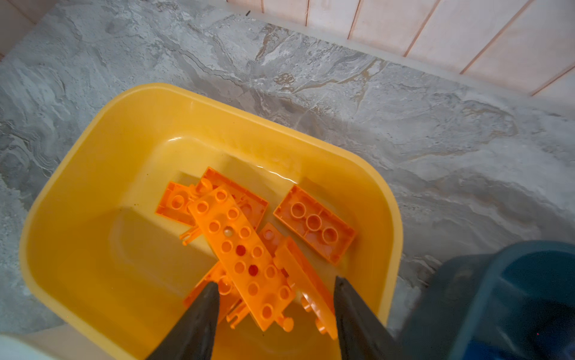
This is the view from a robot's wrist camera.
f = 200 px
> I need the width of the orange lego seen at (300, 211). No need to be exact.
~31 mm
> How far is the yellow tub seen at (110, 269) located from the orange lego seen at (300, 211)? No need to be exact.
~172 mm
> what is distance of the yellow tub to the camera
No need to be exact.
~176 mm
